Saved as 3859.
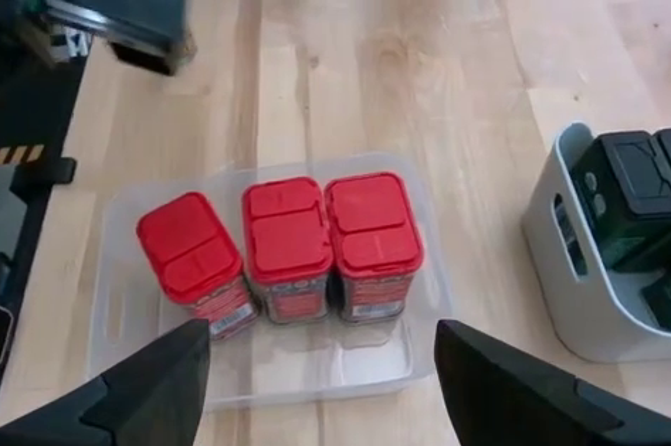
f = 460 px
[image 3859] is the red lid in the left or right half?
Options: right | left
left
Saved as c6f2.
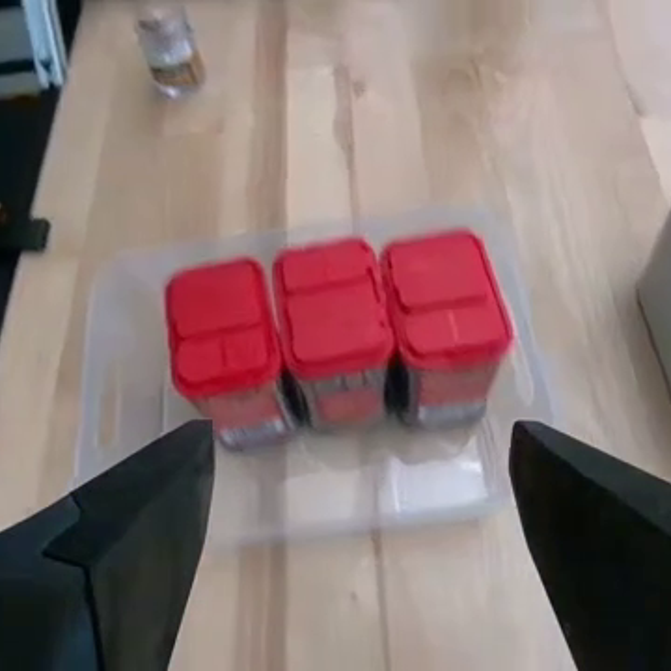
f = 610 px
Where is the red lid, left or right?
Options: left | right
left
